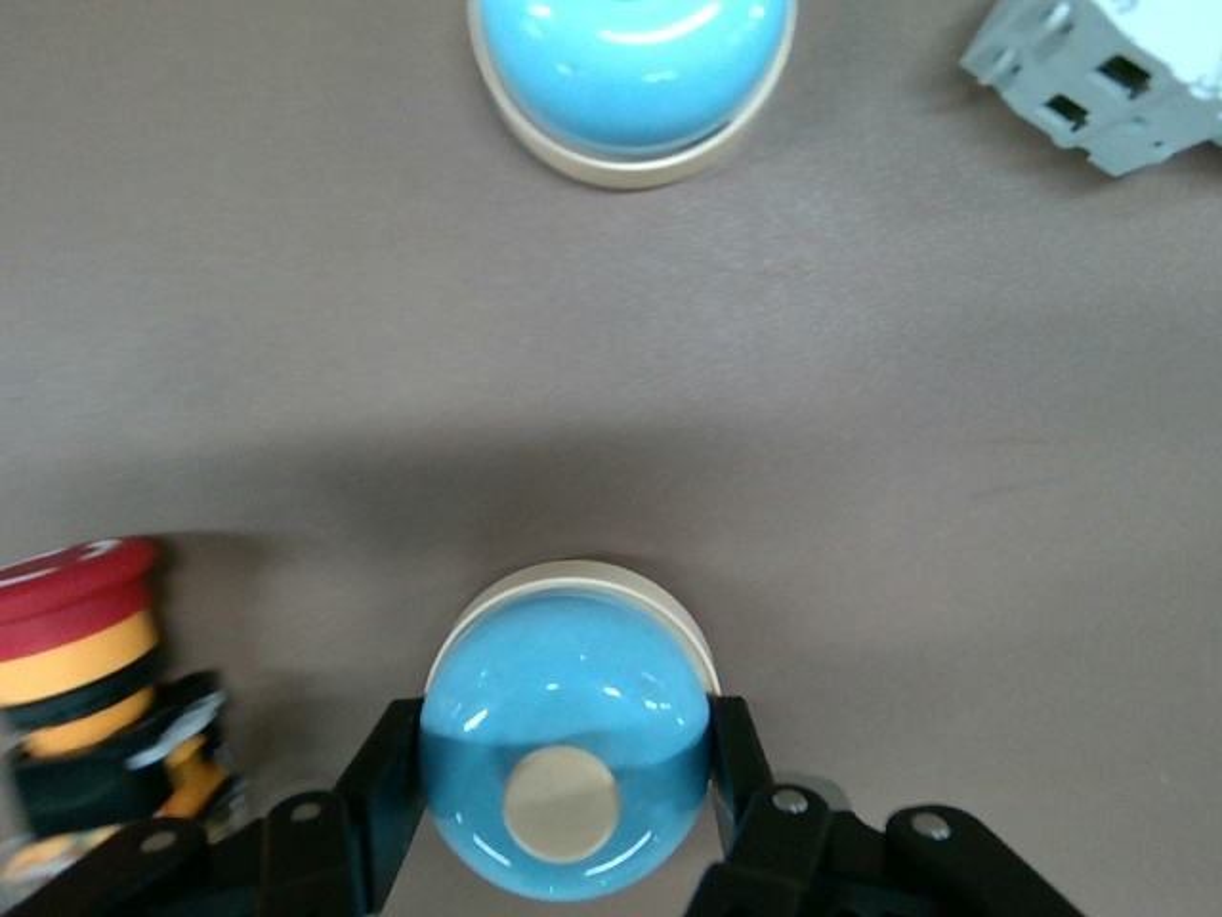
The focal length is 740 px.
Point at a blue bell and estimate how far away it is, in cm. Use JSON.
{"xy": [566, 761], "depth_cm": 12.3}
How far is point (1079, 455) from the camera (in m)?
0.164
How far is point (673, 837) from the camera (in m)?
0.133
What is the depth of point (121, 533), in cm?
16.7
